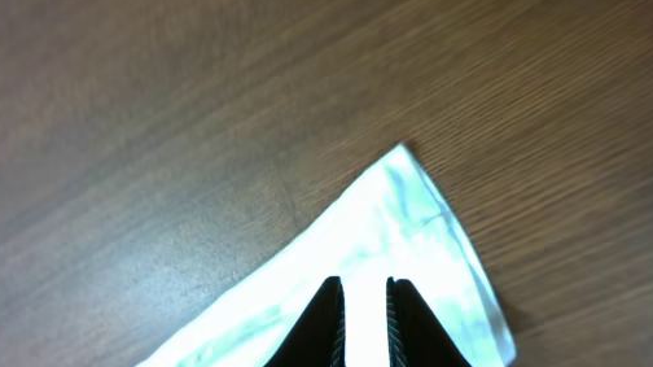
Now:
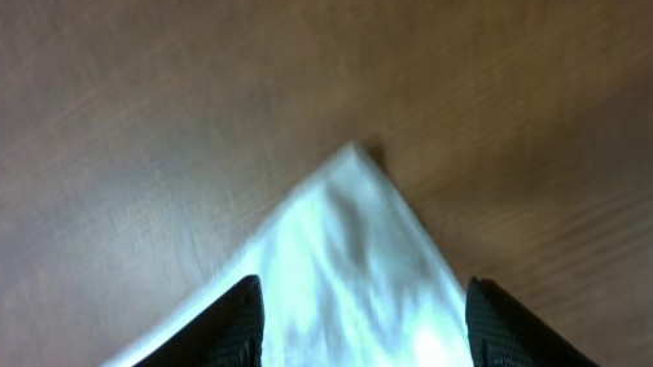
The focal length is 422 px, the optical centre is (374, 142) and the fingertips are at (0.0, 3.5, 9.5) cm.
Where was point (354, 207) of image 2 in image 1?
[401, 179]
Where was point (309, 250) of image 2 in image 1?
[373, 205]
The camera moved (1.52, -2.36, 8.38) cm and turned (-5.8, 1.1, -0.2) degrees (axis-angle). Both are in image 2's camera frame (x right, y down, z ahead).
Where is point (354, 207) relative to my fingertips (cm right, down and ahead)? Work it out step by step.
Match in image 1: (401, 179)
Lens distortion: small
With the camera's turn undone = (401, 179) rotated by (5.8, -1.1, 0.2) degrees = (393, 136)
Disparity in y = 136 − 207 = -71 px
Pixels from centre = 136 − 142 = -6 px
Depth = (focal length × move down − pixels from centre × move ahead) / disparity = (422 × (-2.36) − (-6) × 8.38) / (-71) = (-995.92 − (-50.28)) / (-71) = -945.64 / (-71) = 13.3 cm
Right of the camera = (x − centre x) × depth / focal length = (354 − 374) × 13.3 / 422 = -0.6 cm
Down from the camera = (y − centre y) × depth / focal length = (207 − 142) × 13.3 / 422 = 2.0 cm
From the fingertips = (right, down, depth) − fingertips = (-0.6, 2.0, 13.3) − (0.0, 3.5, 9.5) = (-0.6, -1.5, 3.8) cm
Between the fingers? no
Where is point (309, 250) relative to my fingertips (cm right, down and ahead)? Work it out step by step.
Match in image 1: (373, 205)
Lens distortion: small
With the camera's turn undone = (373, 205) rotated by (5.8, -1.1, 0.2) degrees = (365, 162)
Disparity in y = 162 − 250 = -88 px
Pixels from centre = 162 − 142 = 20 px
Depth = (focal length × move down − pixels from centre × move ahead) / disparity = (422 × (-2.36) − 20 × 8.38) / (-88) = (-995.92 − 167.6) / (-88) = -1163.52 / (-88) = 13.2 cm
Right of the camera = (x − centre x) × depth / focal length = (309 − 374) × 13.2 / 422 = -2.0 cm
Down from the camera = (y − centre y) × depth / focal length = (250 − 142) × 13.2 / 422 = 3.4 cm
From the fingertips = (right, down, depth) − fingertips = (-2.0, 3.4, 13.2) − (0.0, 3.5, 9.5) = (-2.0, -0.1, 3.7) cm
Between the fingers? no
